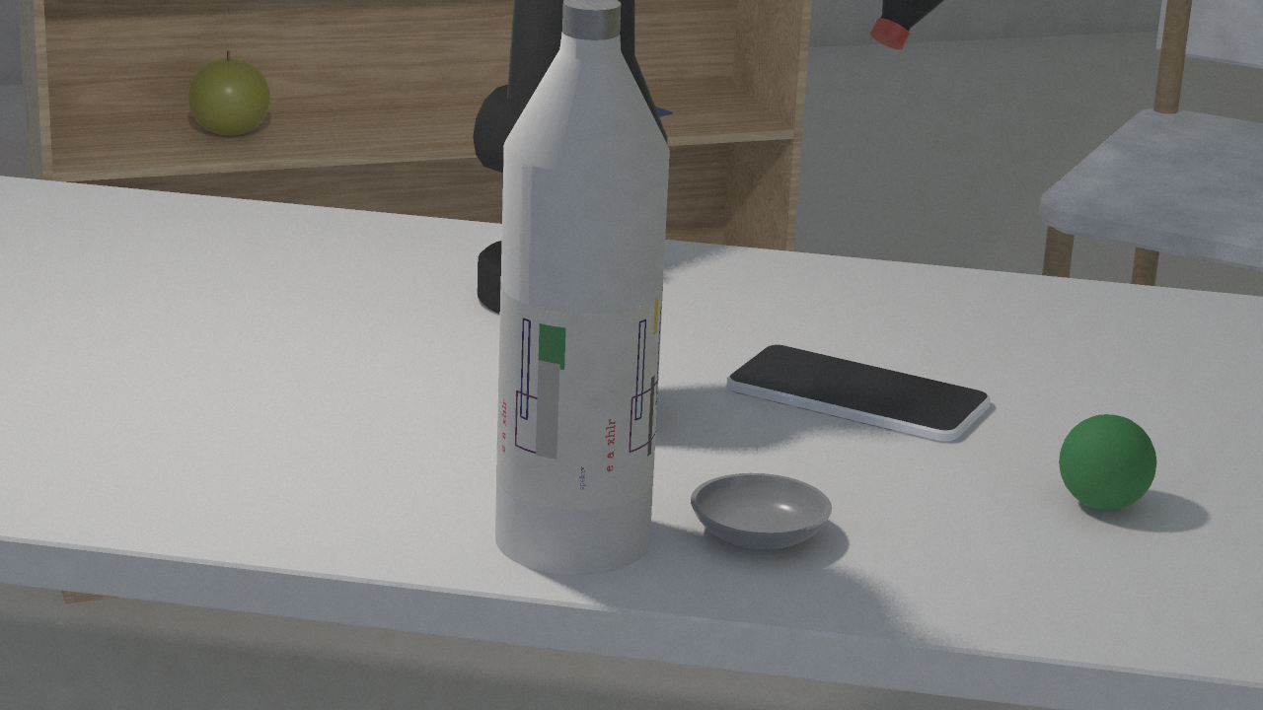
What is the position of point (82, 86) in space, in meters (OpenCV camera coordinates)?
(-0.574, -0.281, 2.543)

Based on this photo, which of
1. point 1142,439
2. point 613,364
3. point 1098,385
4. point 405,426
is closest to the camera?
point 613,364

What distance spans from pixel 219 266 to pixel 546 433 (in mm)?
526

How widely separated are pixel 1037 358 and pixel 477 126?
1.362ft

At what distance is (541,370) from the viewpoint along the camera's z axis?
4.259ft

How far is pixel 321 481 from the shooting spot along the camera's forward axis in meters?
1.436

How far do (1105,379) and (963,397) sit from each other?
0.396ft

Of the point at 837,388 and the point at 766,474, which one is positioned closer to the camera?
the point at 766,474

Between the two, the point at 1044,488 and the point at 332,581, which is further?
the point at 1044,488

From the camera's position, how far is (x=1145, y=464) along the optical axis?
1.417 metres

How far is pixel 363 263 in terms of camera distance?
69.98 inches

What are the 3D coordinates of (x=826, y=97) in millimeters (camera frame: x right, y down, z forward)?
(354, -469, 4420)

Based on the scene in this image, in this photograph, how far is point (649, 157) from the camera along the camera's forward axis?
4.157 ft

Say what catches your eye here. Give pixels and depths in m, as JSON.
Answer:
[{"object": "bowl", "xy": [761, 510], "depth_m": 1.415}, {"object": "phone", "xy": [859, 392], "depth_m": 1.572}]

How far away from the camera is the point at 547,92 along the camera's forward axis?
4.151 ft

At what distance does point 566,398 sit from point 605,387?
22 mm

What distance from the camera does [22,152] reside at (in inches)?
154.83

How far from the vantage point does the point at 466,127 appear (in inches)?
101.02
